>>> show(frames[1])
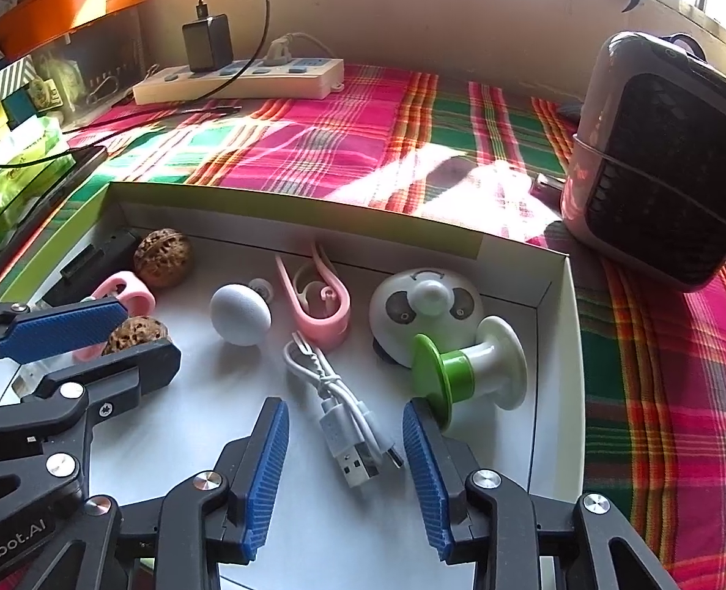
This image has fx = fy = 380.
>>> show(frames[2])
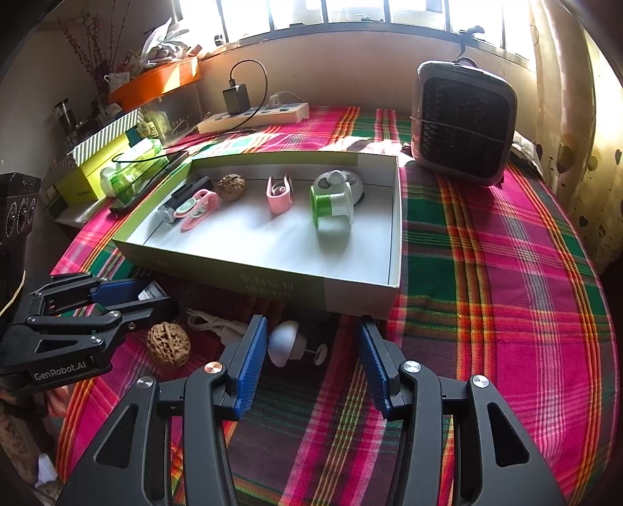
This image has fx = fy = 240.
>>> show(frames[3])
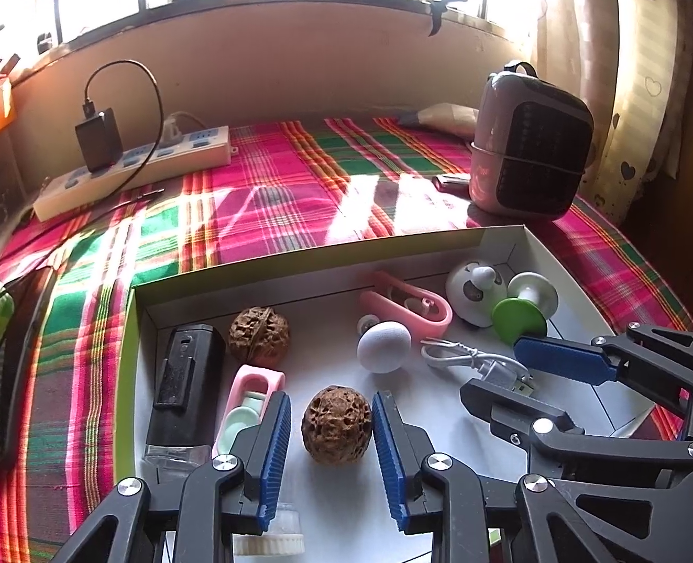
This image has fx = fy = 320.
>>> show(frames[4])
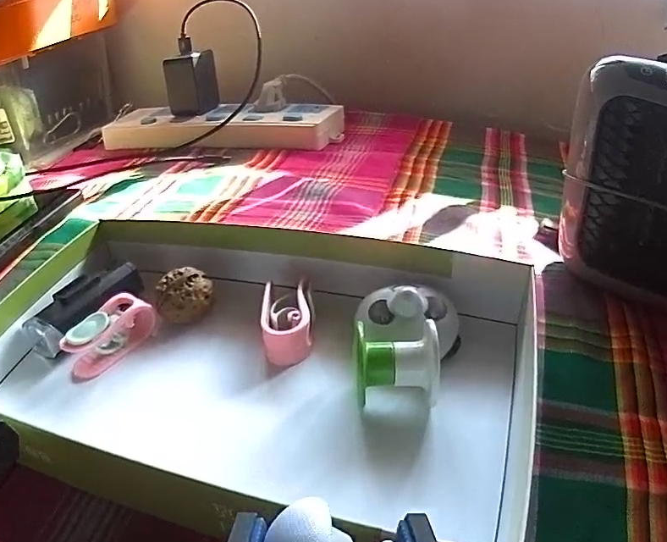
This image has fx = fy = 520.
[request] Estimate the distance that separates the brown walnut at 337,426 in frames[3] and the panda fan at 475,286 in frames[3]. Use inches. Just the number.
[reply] 4.4
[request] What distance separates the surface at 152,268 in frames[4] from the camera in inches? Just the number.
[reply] 11.5
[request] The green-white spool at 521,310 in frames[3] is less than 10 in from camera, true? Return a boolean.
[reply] True
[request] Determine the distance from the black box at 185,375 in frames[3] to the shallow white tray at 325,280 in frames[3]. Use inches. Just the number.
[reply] 3.4
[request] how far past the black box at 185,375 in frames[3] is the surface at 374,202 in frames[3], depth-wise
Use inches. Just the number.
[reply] 5.8
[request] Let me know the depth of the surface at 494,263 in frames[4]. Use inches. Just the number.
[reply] 9.0
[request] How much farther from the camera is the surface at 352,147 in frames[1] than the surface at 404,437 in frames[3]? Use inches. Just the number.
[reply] 6.7
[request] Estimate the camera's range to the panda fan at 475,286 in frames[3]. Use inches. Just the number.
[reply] 6.7
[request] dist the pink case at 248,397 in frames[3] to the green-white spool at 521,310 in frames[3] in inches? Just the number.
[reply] 5.4
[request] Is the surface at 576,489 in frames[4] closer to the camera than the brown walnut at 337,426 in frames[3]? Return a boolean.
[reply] False
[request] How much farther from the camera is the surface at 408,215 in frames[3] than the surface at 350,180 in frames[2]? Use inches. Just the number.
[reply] 2.2
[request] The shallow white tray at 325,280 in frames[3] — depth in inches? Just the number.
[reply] 6.8
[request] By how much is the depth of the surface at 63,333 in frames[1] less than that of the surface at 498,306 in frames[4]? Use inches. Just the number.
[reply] 5.2
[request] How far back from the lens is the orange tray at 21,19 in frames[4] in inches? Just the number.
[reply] 18.0
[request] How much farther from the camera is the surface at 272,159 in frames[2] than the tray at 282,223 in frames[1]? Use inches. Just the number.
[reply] 2.5
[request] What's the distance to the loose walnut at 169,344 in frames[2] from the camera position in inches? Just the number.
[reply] 4.5
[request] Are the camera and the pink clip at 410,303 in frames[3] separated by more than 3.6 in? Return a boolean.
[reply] True
